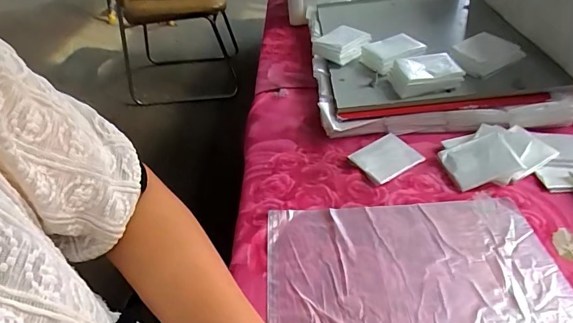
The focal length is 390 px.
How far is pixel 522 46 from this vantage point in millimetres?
586

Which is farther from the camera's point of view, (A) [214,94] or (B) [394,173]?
(A) [214,94]

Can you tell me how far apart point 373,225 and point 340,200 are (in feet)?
0.177

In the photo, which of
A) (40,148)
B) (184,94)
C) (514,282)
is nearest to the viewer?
(40,148)

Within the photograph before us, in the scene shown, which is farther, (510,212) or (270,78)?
(270,78)

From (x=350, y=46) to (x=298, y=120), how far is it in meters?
0.161

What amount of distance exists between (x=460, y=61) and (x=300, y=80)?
0.279 meters

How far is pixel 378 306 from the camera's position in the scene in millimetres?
382

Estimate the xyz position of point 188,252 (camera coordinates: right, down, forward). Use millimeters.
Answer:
(-75, 69, 304)

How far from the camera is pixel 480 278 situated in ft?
1.299

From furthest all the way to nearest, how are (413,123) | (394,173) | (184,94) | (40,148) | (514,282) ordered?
1. (184,94)
2. (413,123)
3. (394,173)
4. (514,282)
5. (40,148)

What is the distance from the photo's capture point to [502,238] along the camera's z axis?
430 mm

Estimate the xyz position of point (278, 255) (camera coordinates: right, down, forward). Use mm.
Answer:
(-8, 104, 439)

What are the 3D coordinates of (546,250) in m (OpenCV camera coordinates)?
(0.274, 0.094, 0.416)

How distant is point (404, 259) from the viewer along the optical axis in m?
0.421

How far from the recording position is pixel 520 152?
494mm

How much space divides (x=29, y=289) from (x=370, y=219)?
0.353 m

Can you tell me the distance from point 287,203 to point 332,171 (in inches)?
3.28

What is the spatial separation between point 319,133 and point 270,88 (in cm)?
18.2

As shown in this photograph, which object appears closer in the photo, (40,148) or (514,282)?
(40,148)

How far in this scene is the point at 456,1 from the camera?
0.822m

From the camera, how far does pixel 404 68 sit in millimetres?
586

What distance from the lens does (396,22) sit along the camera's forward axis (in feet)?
3.109
